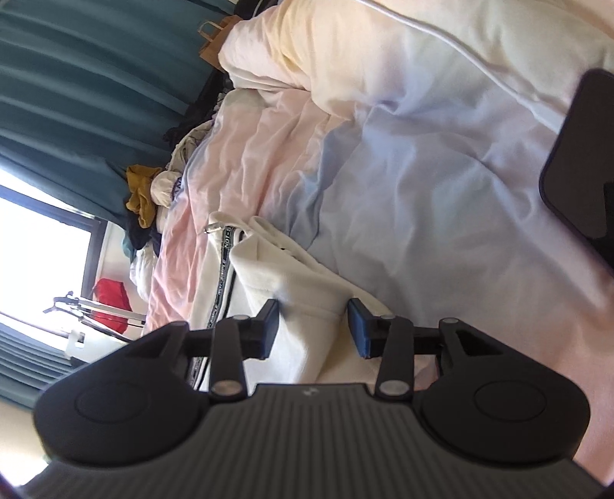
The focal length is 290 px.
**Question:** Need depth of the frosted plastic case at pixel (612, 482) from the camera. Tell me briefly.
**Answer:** The camera can't see the frosted plastic case from here.

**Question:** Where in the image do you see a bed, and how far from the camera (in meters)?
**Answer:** (403, 184), 0.171 meters

